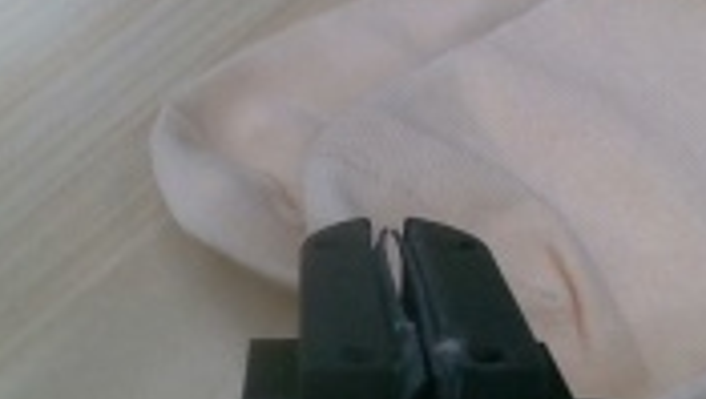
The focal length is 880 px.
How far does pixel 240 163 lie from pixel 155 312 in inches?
1.47

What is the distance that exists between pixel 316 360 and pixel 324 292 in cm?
1.2

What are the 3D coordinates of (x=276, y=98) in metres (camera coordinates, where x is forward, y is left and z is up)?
(0.196, 0.017, 0.022)

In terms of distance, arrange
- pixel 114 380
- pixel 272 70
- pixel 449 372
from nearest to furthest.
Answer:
pixel 449 372 → pixel 114 380 → pixel 272 70

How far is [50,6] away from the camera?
0.23 m

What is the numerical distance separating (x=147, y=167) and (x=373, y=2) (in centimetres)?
6.9

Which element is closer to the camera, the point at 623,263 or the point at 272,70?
the point at 623,263

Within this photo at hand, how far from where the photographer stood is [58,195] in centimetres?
20.2

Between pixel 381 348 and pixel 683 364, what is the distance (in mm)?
66

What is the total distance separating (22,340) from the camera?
183mm

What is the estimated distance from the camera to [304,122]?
19.0cm

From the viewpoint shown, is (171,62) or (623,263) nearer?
(623,263)

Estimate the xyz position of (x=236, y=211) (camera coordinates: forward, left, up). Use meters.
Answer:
(0.176, 0.024, -0.003)

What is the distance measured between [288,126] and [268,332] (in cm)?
4.5

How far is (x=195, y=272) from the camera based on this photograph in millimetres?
192

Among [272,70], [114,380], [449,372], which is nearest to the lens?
[449,372]

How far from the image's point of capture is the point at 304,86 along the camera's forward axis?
198 millimetres

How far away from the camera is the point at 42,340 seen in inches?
7.22

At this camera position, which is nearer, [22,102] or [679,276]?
[679,276]

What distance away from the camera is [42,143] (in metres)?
0.21

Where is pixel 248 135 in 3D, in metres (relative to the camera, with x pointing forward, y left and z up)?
(0.193, 0.023, 0.014)

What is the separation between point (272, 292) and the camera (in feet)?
0.62
